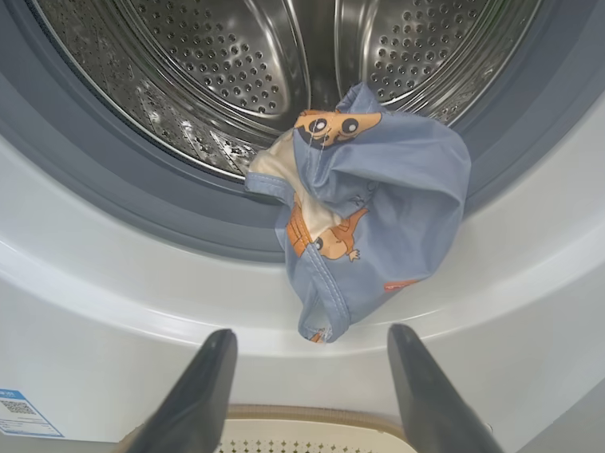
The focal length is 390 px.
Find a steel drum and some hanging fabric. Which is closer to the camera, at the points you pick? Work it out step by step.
Steel drum: pixel (227, 62), depth ≈ 49.6 cm
Hanging fabric: pixel (370, 206), depth ≈ 21.0 cm
Depths: 21.0 < 49.6
Answer: hanging fabric
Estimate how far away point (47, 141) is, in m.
0.201
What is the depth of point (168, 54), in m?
0.481
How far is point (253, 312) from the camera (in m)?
0.289
